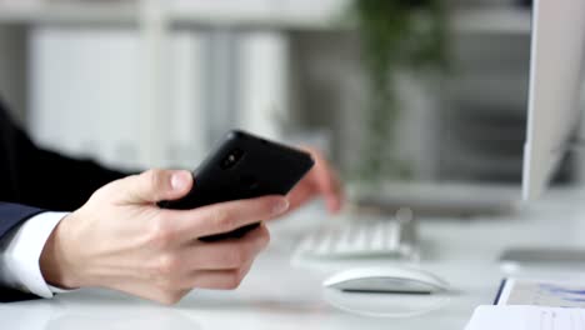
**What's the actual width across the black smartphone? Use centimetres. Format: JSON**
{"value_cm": 7}

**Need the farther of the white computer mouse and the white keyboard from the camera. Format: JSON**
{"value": "white keyboard"}

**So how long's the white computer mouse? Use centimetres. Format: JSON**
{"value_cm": 10}

